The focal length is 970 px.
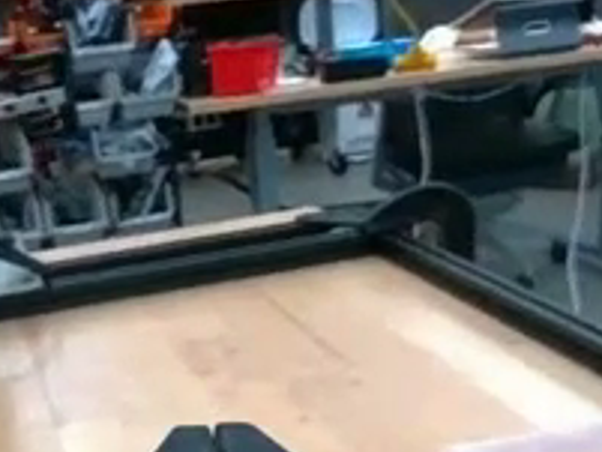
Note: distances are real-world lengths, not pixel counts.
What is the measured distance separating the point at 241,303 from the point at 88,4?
1.586 m

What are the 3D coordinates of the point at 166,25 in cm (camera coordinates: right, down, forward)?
(-31.5, -45.9, 223.2)

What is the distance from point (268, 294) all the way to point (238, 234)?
117 mm

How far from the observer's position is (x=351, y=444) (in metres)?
0.506

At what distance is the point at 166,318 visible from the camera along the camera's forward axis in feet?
2.295

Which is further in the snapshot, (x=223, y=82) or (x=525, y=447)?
(x=223, y=82)

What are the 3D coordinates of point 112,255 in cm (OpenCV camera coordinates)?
(-15.9, 2.5, 79.6)

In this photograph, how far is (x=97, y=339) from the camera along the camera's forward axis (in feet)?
2.185

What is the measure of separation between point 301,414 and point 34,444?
0.149 metres

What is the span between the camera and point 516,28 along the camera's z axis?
260.2 cm

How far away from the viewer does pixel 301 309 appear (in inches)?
27.57

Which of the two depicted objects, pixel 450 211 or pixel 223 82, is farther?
pixel 223 82

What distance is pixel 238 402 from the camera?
55.7 cm

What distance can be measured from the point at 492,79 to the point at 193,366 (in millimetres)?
2044

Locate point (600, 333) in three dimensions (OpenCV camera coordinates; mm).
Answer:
(170, 64, 599)

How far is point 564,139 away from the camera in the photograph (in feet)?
10.371

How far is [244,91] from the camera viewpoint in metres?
2.387

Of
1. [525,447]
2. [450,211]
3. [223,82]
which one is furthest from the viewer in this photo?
[223,82]

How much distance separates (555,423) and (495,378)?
0.060 meters

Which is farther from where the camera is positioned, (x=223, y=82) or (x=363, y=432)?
(x=223, y=82)

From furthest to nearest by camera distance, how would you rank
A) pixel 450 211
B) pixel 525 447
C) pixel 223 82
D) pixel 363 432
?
pixel 223 82
pixel 450 211
pixel 363 432
pixel 525 447

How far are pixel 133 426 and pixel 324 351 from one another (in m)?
0.147

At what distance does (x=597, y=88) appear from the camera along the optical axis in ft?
10.273
